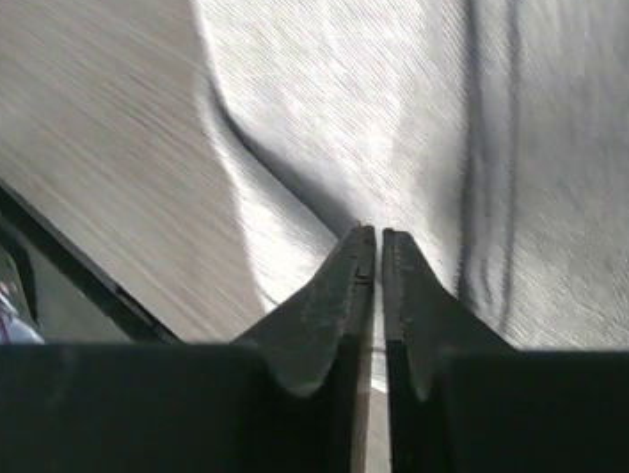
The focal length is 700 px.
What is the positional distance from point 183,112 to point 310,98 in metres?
0.102

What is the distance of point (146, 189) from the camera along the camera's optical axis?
0.956ft

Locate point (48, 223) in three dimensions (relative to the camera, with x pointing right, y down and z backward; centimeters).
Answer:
(-15.7, -0.9, -43.2)

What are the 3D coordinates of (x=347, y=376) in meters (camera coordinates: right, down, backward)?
(0.003, 0.014, -0.072)

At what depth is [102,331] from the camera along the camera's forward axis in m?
0.423

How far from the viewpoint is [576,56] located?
0.370 ft

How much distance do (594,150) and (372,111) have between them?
1.93 inches

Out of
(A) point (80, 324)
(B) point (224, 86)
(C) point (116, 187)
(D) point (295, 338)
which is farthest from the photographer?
(A) point (80, 324)

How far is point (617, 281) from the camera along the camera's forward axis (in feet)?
0.468

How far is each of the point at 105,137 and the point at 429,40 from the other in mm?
205

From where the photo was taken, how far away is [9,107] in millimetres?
361

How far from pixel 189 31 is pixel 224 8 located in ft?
0.229

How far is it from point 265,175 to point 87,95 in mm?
151

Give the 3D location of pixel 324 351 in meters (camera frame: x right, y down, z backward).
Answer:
(0.001, 0.013, -0.082)

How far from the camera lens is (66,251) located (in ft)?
1.439

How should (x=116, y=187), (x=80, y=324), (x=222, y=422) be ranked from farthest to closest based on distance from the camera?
(x=80, y=324) > (x=116, y=187) > (x=222, y=422)

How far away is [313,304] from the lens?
99 millimetres

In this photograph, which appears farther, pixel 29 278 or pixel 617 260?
pixel 29 278

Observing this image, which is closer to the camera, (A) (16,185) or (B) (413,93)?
(B) (413,93)

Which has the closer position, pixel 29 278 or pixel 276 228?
pixel 276 228

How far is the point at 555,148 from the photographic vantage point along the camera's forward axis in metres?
0.118

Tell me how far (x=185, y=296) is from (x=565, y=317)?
0.195m

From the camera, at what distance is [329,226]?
0.167 metres
